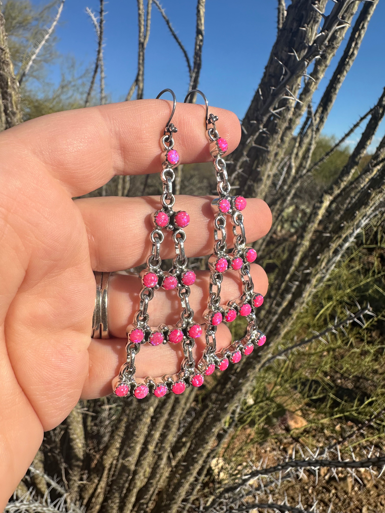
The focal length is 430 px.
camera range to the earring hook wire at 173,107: 5 in
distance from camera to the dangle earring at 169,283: 5 in
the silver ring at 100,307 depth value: 5 in
